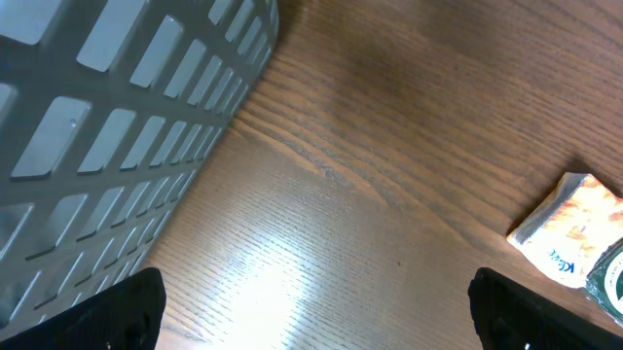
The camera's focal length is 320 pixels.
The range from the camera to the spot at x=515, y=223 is 10.2 inches.
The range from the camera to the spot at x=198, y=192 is 11.1 inches.
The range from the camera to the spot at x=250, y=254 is 11.0 inches.
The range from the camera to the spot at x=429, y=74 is 10.3 inches.
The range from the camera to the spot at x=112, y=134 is 4.4 inches.
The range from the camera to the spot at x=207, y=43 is 5.4 inches.
